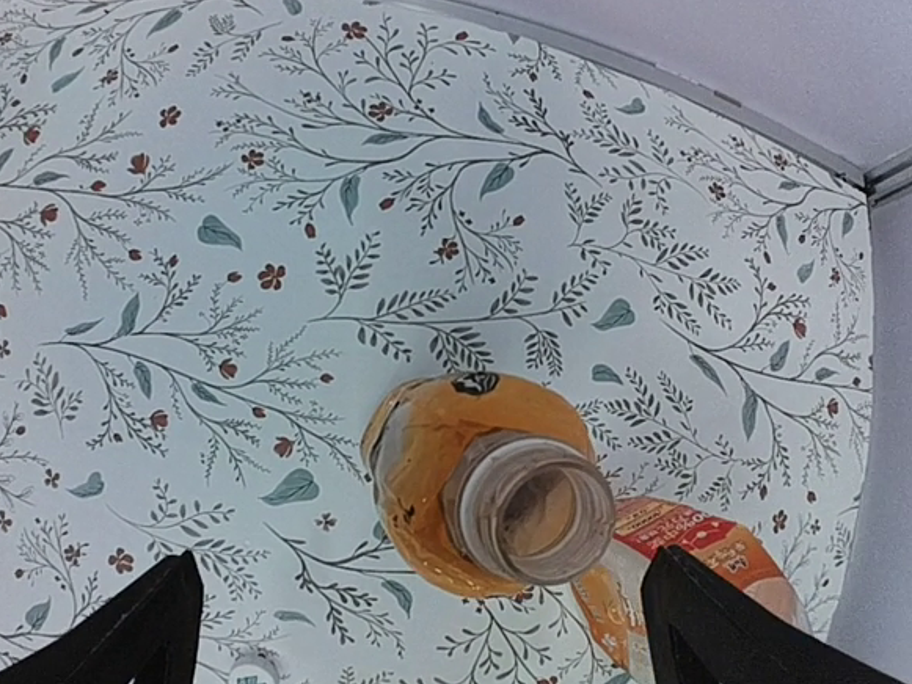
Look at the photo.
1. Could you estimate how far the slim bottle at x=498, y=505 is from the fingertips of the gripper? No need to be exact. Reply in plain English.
Something like 0.02 m.
